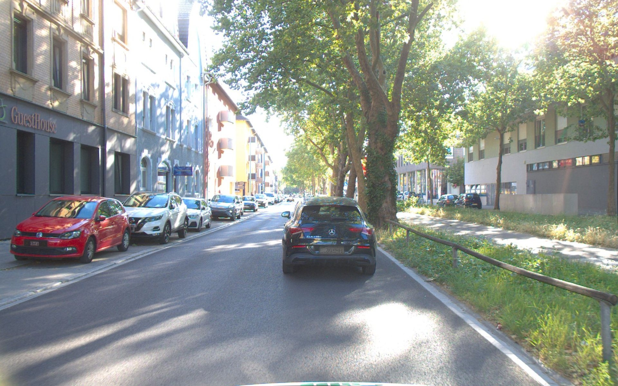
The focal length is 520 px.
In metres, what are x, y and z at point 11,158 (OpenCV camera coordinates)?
(-9.25, -0.91, 15.91)

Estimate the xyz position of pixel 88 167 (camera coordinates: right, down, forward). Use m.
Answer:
(-9.89, -0.95, 22.79)

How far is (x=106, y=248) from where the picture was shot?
12889 millimetres

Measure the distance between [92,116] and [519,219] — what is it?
58.8 ft

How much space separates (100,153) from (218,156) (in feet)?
100

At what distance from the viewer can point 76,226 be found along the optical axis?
11.7 metres

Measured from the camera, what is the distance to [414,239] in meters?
15.1

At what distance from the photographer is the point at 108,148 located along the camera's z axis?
23549 mm

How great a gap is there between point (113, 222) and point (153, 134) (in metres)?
18.6

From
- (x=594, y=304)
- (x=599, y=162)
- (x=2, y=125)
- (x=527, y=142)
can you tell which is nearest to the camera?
(x=594, y=304)

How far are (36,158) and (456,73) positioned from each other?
66.7ft

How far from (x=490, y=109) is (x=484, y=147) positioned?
22.8 metres

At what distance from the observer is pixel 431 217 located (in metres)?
27.5

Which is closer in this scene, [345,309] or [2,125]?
[345,309]

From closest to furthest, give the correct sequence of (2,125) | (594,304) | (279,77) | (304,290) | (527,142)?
1. (594,304)
2. (304,290)
3. (2,125)
4. (279,77)
5. (527,142)

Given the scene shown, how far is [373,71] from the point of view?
734 inches

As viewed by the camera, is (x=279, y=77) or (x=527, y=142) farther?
(x=527, y=142)

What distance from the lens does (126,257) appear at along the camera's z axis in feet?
43.2

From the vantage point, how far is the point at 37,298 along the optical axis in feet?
27.0

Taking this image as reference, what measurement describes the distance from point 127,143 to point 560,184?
111 ft

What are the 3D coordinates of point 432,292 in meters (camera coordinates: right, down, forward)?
(1.90, 1.56, 8.29)

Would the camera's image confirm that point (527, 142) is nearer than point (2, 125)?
No

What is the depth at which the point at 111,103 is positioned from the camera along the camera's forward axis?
24255mm
